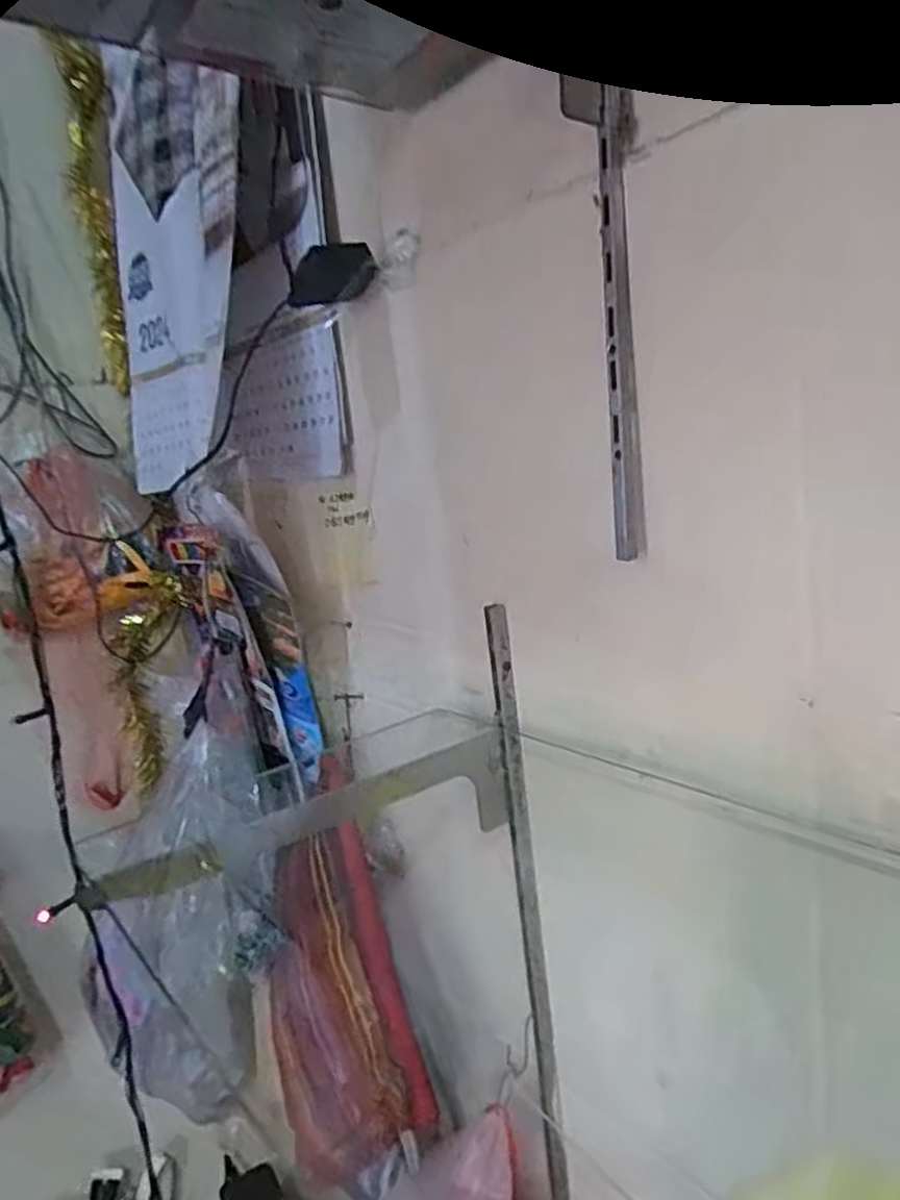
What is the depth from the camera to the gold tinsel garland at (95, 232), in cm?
85.2
